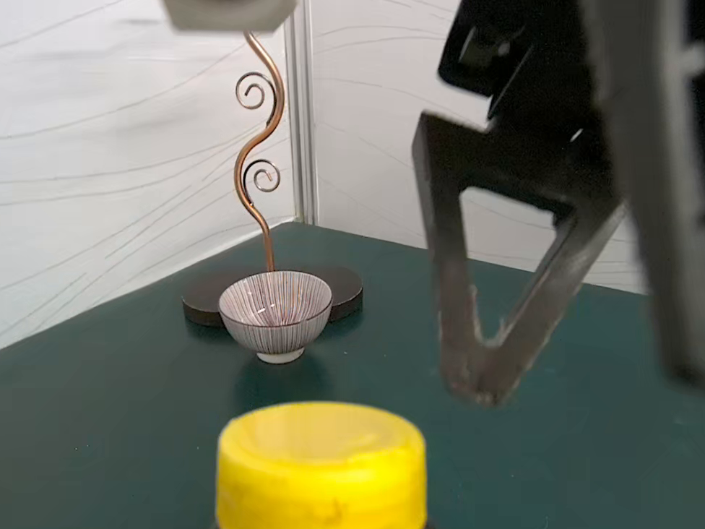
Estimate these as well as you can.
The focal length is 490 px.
Prompt: Depth-wise, the point at (368, 81) or the point at (184, 315): which comes first? Reply in plain English.
Response: Should be the point at (184, 315).

Prompt: Depth-wise, the point at (199, 100) or the point at (168, 472): which comes first? Reply in plain English.
Response: Should be the point at (168, 472).

Prompt: Depth-wise, the point at (316, 489) or the point at (105, 460): which comes first? Reply in plain English.
Response: Should be the point at (316, 489).

Prompt: Please report the distance between the lens and the point at (20, 183). Reply in plain English.
Response: The camera is 50.2 cm from the point at (20, 183).

Prompt: how far between the point at (20, 183) and the point at (168, 472)
Reply in plain English.
Response: Somewhere around 34.8 cm.

